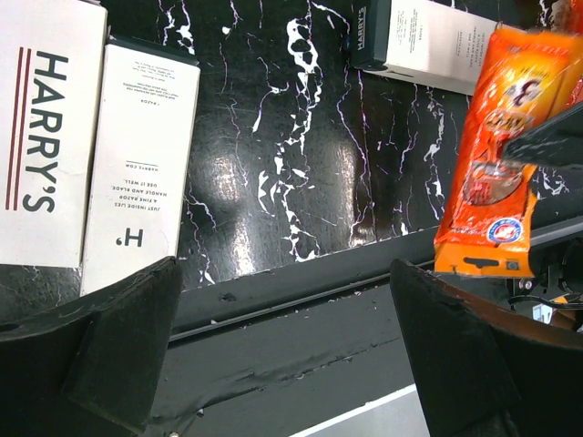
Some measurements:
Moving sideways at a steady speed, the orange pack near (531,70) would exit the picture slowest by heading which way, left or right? left
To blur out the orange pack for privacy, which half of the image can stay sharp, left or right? left
